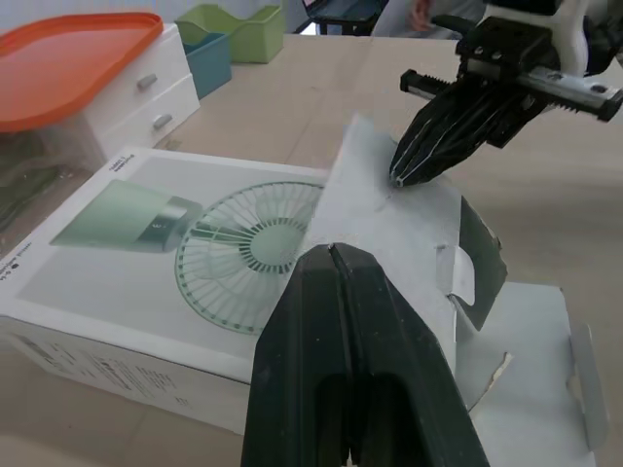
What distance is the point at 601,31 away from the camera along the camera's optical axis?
195mm

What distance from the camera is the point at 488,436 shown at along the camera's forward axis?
20.8 centimetres

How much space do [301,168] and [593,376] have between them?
0.724ft

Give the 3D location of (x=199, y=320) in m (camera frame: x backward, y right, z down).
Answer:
(-0.181, -0.053, 0.041)

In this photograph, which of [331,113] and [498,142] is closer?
[498,142]

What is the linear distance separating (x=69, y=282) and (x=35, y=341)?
0.040m

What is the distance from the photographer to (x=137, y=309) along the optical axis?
187 millimetres

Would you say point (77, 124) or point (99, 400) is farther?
point (77, 124)

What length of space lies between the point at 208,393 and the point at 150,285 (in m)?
0.062

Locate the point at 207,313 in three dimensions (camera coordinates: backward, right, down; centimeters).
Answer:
(-18.3, -5.0, 3.8)

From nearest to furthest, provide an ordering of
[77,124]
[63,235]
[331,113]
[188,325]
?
[188,325]
[63,235]
[77,124]
[331,113]

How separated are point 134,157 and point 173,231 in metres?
0.097

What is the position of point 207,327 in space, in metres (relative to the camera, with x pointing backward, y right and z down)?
(-0.178, -0.048, 0.044)

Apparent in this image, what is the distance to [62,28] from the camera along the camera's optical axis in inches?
18.08

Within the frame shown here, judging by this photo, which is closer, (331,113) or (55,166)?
(55,166)

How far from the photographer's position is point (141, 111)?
43.2 centimetres

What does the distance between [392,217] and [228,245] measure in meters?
0.091

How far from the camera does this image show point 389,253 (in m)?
0.179

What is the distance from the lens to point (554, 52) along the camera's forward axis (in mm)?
188

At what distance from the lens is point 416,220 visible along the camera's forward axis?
0.649 ft

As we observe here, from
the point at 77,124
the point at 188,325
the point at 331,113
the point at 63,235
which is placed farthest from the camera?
the point at 331,113

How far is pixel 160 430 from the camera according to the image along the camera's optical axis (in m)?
0.224

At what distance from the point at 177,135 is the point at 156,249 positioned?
0.309 meters
